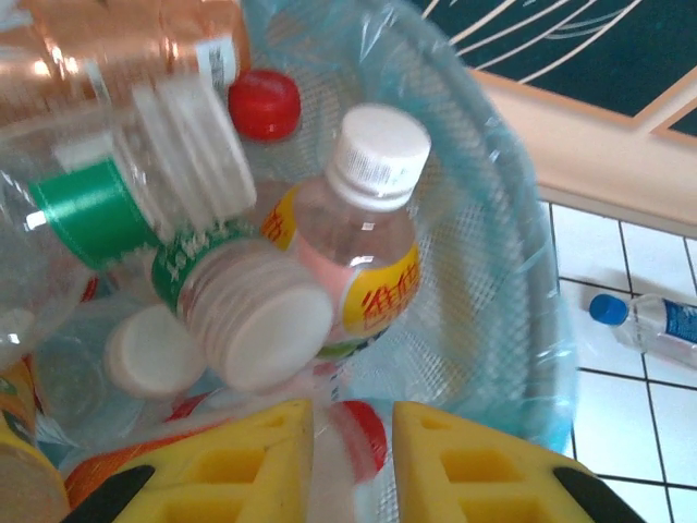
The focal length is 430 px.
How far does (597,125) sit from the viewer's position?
458 millimetres

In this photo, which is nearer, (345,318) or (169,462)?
(169,462)

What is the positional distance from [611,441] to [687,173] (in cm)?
32.8

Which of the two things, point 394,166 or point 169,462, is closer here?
point 169,462

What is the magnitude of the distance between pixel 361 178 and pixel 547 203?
1.515 ft

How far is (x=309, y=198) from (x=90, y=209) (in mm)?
66

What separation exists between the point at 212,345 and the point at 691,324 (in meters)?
0.497

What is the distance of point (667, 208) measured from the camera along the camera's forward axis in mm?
555

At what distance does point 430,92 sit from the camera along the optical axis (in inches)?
5.84

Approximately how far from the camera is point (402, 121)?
138 mm

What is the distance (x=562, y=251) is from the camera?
500mm

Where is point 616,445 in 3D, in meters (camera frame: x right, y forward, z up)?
(0.268, 0.423, -0.179)

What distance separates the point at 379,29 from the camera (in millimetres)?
151

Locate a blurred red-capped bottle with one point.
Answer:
(366, 436)

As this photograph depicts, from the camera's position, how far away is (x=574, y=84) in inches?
16.34

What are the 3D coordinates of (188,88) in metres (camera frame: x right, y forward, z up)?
(-0.040, 0.108, 0.044)

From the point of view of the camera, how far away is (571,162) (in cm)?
51.3

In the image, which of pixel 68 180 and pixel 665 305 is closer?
pixel 68 180
